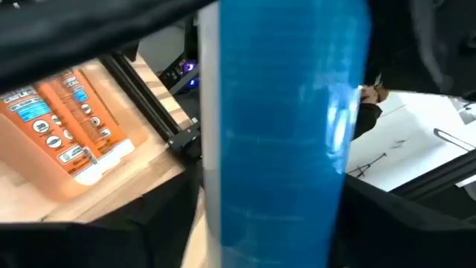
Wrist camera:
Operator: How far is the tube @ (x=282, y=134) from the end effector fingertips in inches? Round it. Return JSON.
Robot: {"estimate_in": 2}
